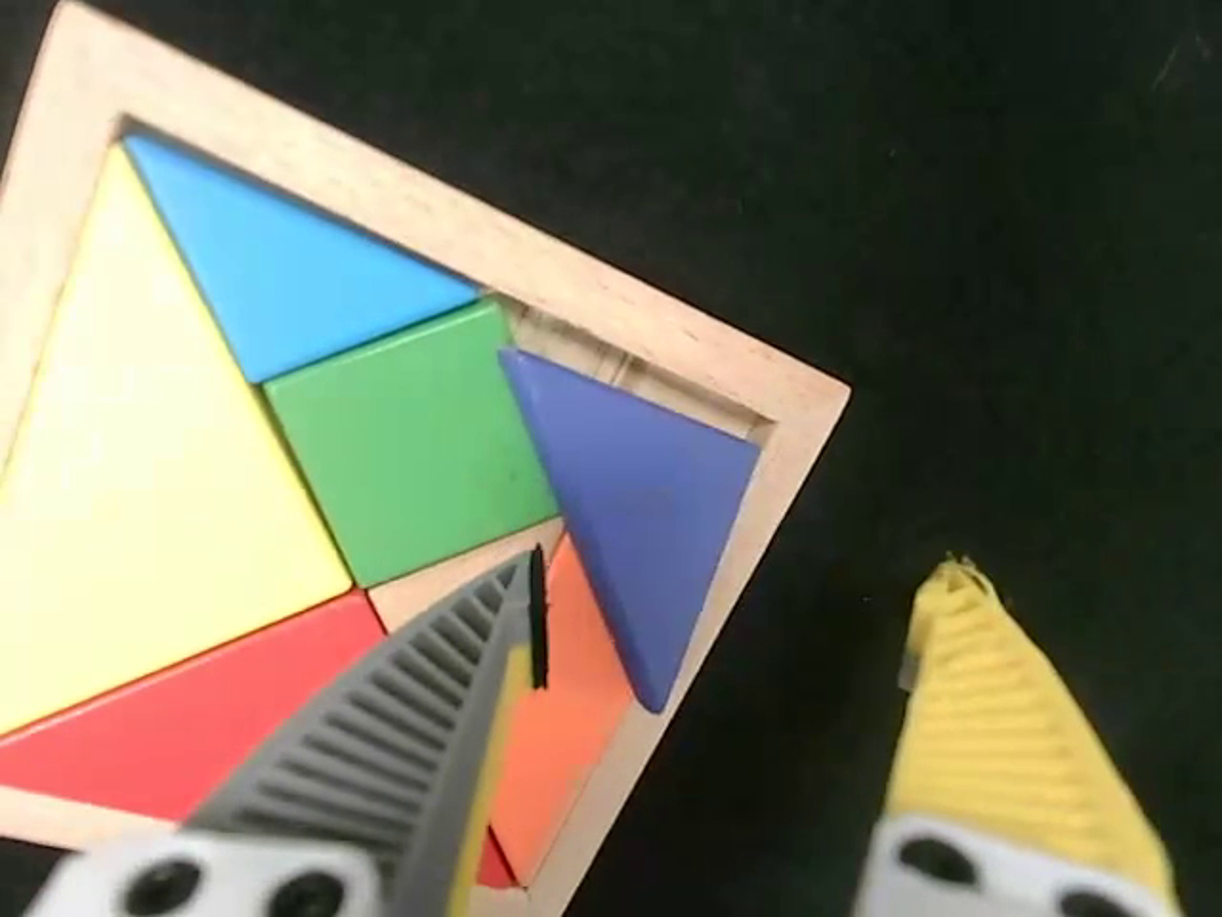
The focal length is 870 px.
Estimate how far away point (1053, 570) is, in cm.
16.5
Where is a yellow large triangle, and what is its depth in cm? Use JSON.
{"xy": [134, 461], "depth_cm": 12.2}
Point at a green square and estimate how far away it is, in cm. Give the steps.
Pixel: (403, 440)
Edges: (379, 341), (458, 552)
Size in pixels = √((458 - 379)² + (552 - 341)²) = 225 px
Physical size ≈ 3.5 cm
Distance from the camera = focal length × physical size / size in pixels = 870 × 3.5 / 225 = 13.5 cm
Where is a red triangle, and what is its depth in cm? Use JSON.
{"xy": [174, 717], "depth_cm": 13.5}
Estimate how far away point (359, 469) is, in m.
0.128
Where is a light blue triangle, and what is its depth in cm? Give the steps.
Pixel: (289, 268)
Edges: (237, 355), (308, 207)
Size in pixels = √((308 - 237)² + (355 - 207)²) = 164 px
Physical size ≈ 2.2 cm
Distance from the camera = focal length × physical size / size in pixels = 870 × 2.2 / 164 = 11.7 cm
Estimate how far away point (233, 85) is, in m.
0.109
